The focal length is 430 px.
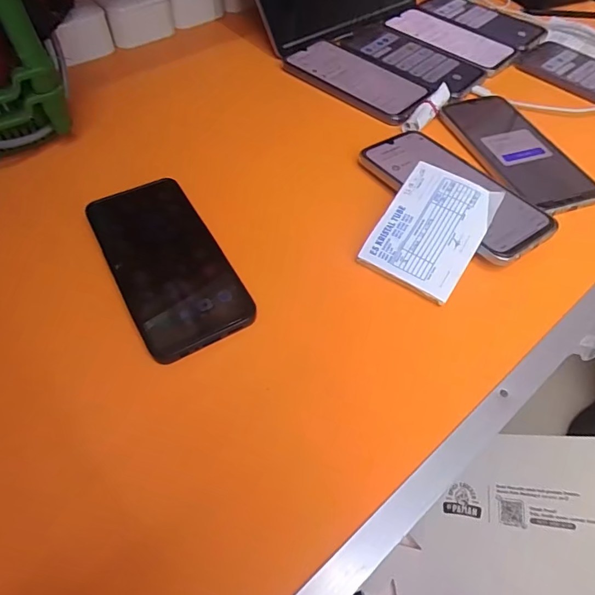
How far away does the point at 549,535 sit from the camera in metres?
0.39

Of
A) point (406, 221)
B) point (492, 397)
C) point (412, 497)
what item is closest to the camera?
point (412, 497)

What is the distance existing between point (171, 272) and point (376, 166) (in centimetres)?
21.2

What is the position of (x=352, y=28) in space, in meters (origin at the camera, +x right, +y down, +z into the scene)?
(0.070, -0.342, 0.548)

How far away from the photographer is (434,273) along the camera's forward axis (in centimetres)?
32.3

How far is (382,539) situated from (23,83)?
0.42m

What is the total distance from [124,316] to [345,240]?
0.645 ft

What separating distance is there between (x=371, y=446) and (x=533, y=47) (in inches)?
21.16

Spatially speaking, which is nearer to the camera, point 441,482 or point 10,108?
point 441,482

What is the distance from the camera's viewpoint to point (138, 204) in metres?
0.35

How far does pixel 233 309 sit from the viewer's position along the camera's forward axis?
12.03 inches

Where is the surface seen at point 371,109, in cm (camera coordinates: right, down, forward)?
(7.8, -19.8, 45.4)

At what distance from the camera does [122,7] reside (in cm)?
48.6

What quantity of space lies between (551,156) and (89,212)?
0.42 meters

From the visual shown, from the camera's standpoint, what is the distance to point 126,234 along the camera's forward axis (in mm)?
326

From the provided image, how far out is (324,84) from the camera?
18.73 inches

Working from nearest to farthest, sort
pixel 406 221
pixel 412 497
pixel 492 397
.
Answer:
pixel 412 497 → pixel 492 397 → pixel 406 221

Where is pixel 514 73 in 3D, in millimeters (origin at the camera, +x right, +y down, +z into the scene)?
(259, -268, 513)

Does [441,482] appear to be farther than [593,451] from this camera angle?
No

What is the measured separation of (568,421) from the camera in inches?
47.59

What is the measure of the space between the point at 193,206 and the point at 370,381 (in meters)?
0.20

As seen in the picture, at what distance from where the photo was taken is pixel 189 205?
35.2cm

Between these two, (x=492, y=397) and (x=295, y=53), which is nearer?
(x=492, y=397)
